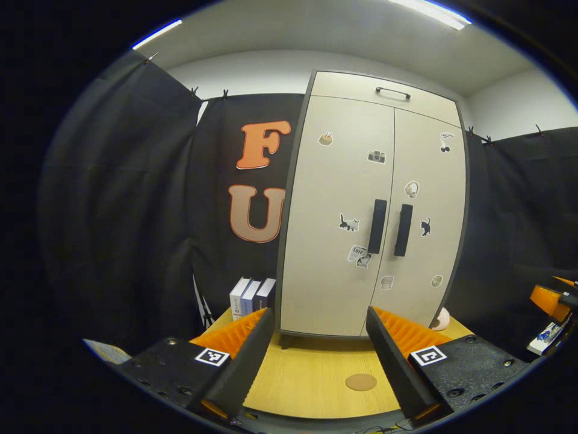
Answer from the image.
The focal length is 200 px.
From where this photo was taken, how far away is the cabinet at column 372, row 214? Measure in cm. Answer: 44.2
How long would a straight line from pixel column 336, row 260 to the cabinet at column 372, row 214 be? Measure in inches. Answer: 6.2
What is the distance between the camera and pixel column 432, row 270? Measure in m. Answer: 0.406
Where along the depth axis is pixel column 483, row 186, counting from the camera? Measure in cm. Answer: 65.9
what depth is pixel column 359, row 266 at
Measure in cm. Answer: 44.9
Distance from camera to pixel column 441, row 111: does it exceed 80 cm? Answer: No.
